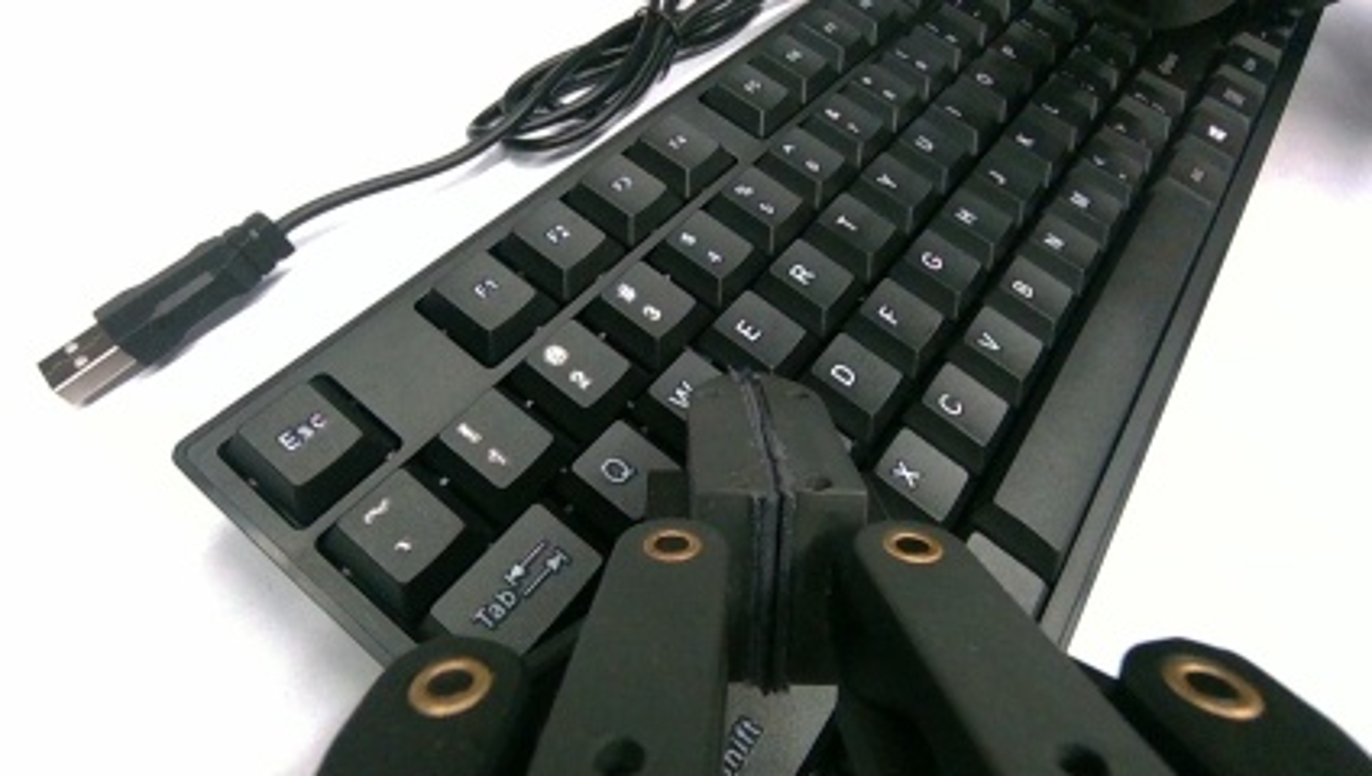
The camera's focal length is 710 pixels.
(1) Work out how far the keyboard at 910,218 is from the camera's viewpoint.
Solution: Approximately 16 cm.
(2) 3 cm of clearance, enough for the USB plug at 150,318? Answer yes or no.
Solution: Yes.
